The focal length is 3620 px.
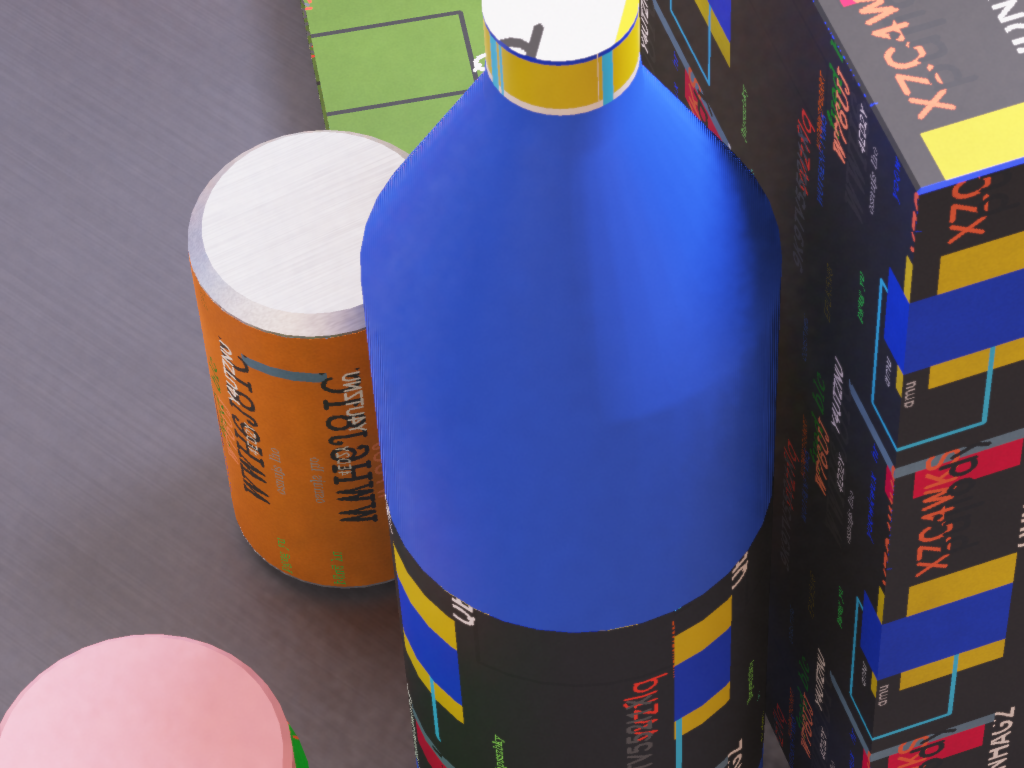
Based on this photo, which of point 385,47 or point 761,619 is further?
point 385,47

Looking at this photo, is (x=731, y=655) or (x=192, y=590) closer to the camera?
(x=731, y=655)

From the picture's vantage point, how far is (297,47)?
3.607 ft

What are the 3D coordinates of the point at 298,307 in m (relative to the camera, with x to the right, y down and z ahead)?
(-0.052, -0.019, 0.887)

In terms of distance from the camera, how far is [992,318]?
727mm

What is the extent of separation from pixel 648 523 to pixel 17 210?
0.361 m

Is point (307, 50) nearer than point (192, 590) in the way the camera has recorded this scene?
No

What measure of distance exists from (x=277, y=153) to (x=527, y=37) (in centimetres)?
24.0

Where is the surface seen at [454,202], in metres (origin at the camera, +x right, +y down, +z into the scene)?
(-0.011, -0.036, 0.719)

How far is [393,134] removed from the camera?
1.048 m

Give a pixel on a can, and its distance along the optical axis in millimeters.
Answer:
(296, 350), 892 millimeters

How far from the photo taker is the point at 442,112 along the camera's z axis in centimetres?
105.3

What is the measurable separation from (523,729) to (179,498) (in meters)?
0.205

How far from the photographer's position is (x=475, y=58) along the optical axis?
1064 millimetres

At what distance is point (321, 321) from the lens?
88.6 centimetres

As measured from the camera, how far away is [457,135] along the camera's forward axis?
0.719m

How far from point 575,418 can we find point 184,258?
0.347m

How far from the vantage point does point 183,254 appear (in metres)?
1.054
